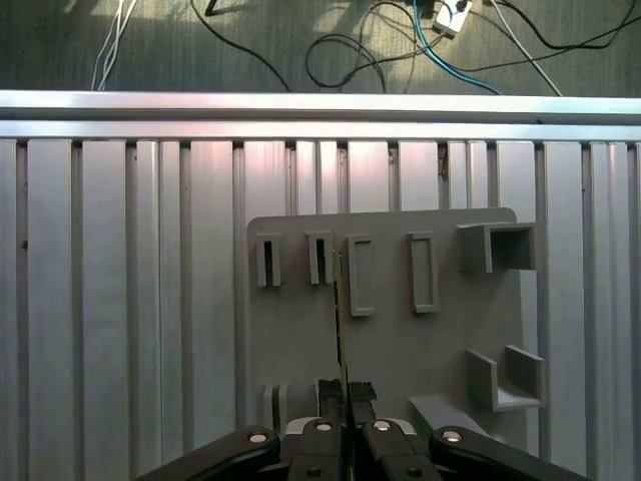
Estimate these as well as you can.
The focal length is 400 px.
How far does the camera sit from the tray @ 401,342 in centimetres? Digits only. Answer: 29.7
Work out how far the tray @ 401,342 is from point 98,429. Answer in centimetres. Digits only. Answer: 23.3
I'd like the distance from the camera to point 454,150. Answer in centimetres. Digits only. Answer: 31.0
